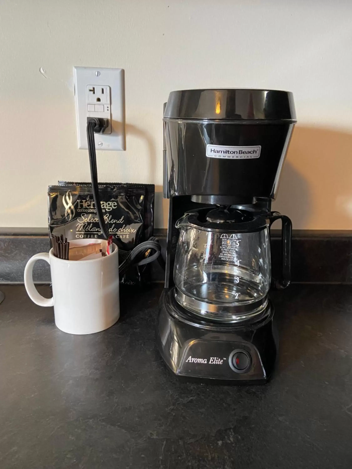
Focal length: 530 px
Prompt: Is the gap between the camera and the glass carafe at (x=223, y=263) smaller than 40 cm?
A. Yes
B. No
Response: B

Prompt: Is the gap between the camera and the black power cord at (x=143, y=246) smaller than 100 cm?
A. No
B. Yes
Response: B

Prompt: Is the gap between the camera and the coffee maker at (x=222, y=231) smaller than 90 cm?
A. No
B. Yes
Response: B

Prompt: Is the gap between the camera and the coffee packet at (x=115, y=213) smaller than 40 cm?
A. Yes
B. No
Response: B

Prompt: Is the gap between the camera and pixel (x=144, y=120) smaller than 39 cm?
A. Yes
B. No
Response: B

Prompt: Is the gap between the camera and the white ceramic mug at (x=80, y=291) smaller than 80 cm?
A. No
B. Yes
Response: B

